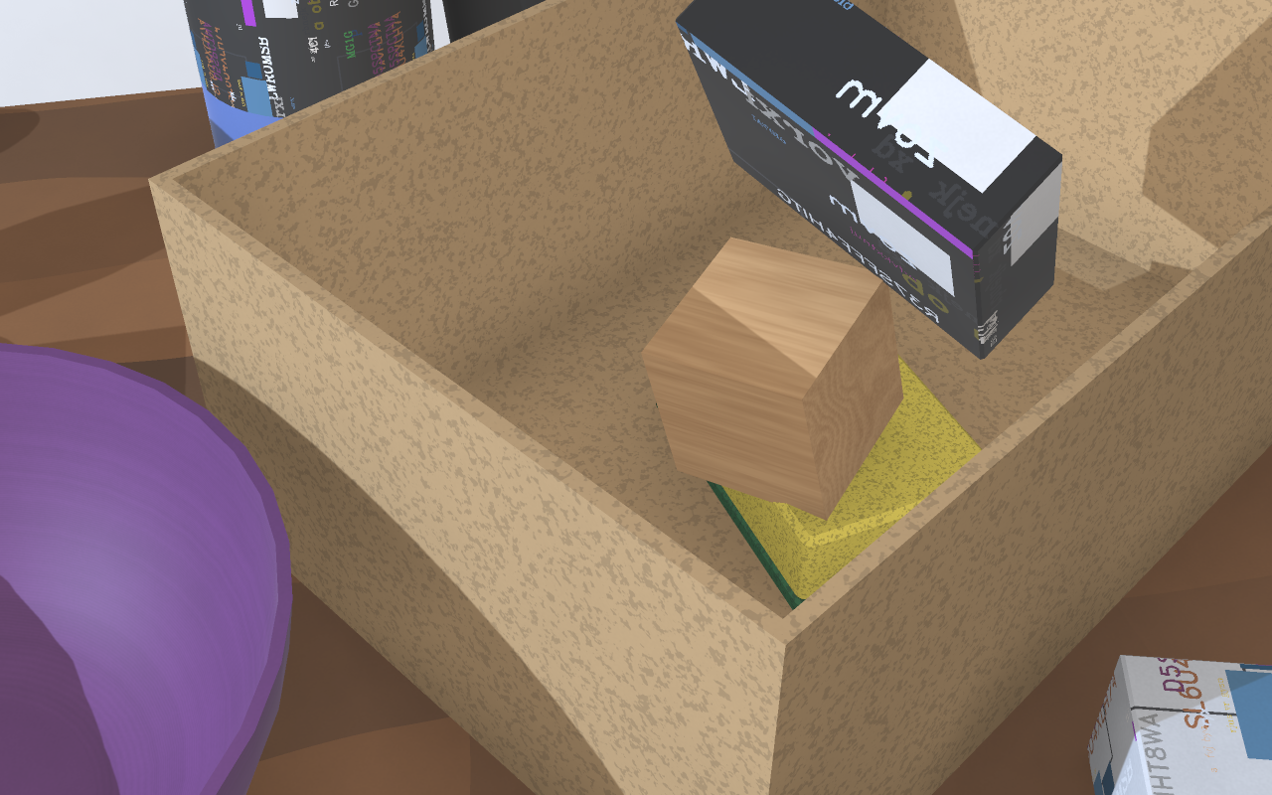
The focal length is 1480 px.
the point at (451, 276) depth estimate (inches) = 18
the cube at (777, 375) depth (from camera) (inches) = 14
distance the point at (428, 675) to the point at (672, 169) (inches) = 8
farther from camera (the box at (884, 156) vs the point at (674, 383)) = point at (674, 383)
